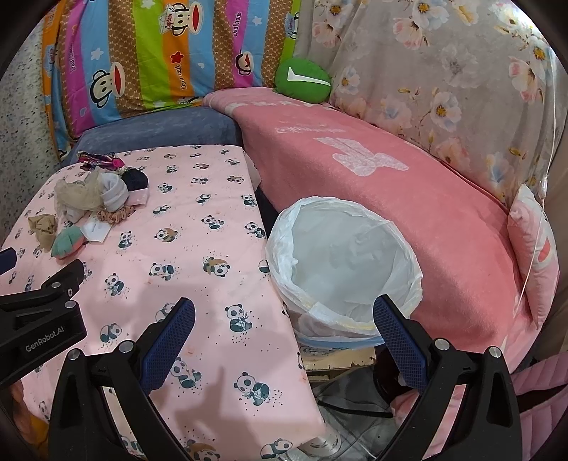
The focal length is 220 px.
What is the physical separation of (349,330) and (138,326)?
24.3cm

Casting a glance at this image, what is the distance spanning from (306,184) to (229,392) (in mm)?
486

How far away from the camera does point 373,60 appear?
776 millimetres

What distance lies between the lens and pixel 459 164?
0.698m

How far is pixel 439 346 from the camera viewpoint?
0.061 m

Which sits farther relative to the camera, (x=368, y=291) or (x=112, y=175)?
(x=368, y=291)

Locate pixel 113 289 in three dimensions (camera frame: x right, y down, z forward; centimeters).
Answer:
(-22.7, 6.7, 21.9)

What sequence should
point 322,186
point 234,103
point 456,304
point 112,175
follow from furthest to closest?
point 234,103 > point 322,186 > point 456,304 > point 112,175

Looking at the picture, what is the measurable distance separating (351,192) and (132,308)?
1.445 feet

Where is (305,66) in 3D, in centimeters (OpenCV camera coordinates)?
(12.5, -106.2, 104.8)

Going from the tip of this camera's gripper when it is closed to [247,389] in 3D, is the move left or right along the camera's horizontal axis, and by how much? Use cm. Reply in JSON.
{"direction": "left", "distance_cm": 3.8}

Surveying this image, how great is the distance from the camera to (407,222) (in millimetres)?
374

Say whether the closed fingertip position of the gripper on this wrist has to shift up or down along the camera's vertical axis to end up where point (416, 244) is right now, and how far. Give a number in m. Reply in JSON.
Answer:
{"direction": "up", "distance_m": 0.026}

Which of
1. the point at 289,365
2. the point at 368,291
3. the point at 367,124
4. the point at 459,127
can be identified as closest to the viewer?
the point at 289,365

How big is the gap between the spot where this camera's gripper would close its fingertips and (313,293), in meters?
0.378

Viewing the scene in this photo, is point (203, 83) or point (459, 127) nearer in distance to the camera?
point (459, 127)

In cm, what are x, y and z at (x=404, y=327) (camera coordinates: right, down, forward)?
(5.0, 3.8, 7.8)

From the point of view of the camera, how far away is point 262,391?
0.588 ft

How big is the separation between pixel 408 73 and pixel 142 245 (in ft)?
3.825

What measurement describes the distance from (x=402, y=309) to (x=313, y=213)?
8.70 inches

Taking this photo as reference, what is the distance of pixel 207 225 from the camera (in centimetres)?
33.2

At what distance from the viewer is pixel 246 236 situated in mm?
330

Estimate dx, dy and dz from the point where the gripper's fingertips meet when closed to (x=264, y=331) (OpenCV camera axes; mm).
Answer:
(-24, 66, 99)

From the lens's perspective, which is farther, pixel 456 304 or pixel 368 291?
pixel 368 291

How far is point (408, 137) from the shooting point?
87.8 centimetres

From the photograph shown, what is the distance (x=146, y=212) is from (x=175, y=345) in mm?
328

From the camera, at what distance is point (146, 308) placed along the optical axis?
21.6cm
